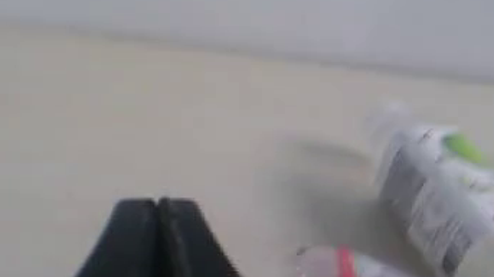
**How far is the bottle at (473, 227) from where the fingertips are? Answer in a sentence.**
Measured from the fingertips, the bottle at (473, 227) is 35.3 cm away.

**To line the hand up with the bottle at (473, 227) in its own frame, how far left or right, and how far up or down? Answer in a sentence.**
To center the bottle at (473, 227) on the tool axis, the gripper moves 18.2 cm to the right and 16.3 cm down.

